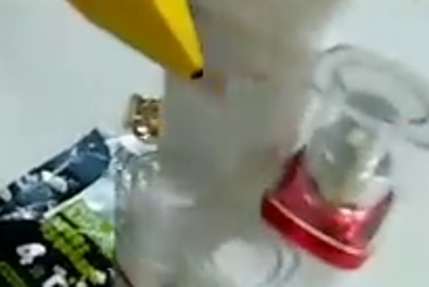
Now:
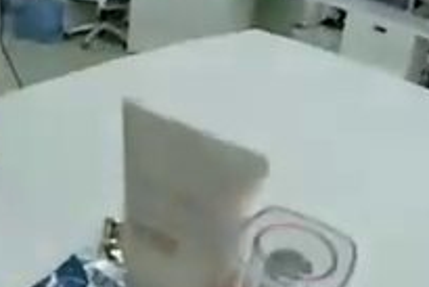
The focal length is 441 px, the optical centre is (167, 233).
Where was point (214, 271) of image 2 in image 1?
[273, 124]
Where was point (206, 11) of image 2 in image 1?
out of view
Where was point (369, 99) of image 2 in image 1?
[410, 11]
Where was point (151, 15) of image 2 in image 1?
out of view
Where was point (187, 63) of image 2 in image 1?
out of view
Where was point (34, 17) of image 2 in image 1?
out of view
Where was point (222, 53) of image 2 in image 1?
out of view
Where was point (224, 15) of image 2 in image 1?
out of view
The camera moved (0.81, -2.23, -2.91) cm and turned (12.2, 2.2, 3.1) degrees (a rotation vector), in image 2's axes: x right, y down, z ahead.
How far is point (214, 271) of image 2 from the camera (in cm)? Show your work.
Match in image 1: (273, 124)
Lens distortion: too large to triangulate
Estimated depth ≈ 15.6 cm
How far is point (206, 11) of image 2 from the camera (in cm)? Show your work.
Match in image 1: out of view, so can't triangulate
Estimated depth ≈ 253.0 cm
